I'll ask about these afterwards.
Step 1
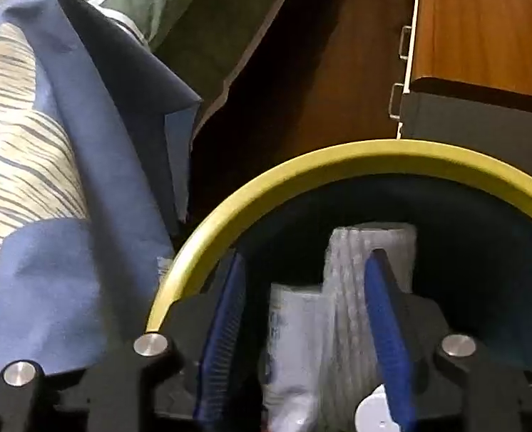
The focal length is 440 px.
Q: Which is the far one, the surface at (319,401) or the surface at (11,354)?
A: surface at (319,401)
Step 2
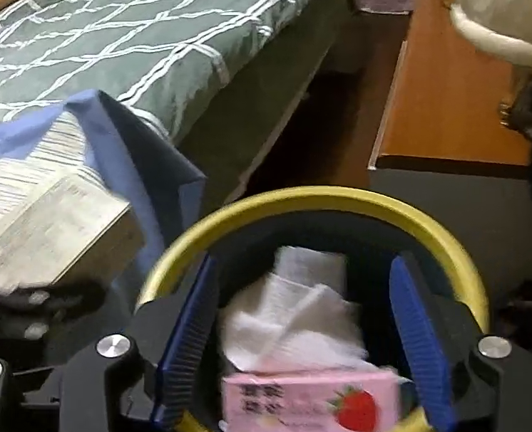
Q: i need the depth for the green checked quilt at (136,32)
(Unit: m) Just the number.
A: 1.244
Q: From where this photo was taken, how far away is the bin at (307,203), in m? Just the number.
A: 0.362
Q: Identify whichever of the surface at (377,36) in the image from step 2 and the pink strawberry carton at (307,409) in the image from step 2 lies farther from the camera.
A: surface at (377,36) in the image from step 2
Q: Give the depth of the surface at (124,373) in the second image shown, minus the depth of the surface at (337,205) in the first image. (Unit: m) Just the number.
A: -0.169
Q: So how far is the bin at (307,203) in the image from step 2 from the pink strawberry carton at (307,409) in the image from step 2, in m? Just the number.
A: 0.167
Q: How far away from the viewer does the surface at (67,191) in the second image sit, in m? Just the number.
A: 0.226
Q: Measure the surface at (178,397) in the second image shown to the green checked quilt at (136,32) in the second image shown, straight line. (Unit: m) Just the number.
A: 1.368
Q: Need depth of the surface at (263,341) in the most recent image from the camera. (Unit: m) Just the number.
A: 0.336
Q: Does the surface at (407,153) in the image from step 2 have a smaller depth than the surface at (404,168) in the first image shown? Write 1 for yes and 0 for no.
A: 0
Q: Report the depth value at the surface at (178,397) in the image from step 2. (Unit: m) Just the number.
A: 0.081
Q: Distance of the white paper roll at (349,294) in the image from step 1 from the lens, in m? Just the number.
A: 0.243
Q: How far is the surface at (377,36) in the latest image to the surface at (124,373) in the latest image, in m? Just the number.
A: 2.710
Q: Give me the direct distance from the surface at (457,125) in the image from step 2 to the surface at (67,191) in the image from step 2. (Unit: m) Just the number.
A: 0.562
